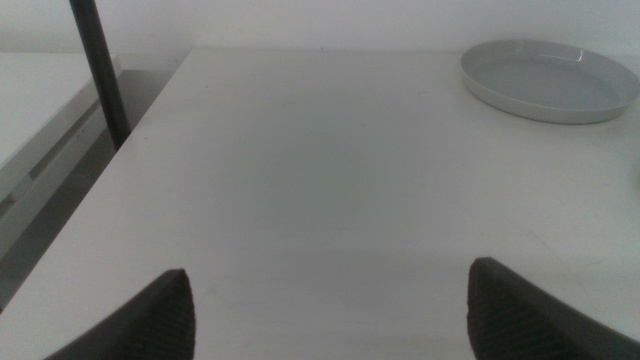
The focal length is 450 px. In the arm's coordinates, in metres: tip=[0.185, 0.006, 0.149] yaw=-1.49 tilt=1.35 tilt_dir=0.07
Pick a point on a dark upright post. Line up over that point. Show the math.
Dark upright post: at (98, 69)
Spot straight below the gripper: below the picture
Offset right in the picture ≈ -0.188 m
Offset up in the picture ≈ 0.300 m
Picture right, in the arm's axes = (cos(yaw), sin(yaw)) = (cos(-1.49), sin(-1.49)) = (0.081, -0.997)
Picture up, in the arm's axes = (-sin(yaw), cos(yaw)) = (0.997, 0.081)
Move = offset right * picture right + offset up * picture up = -0.188 * (0.081, -0.997) + 0.300 * (0.997, 0.081) = (0.284, 0.212) m
New position = tip + move = (0.185, 0.006) + (0.284, 0.212) = (0.469, 0.218) m
Length of the move = sqrt(0.284^2 + 0.212^2) = 0.354 m
Lined up before the move (within 0.02 m)? 0.354 >= 0.02, so no
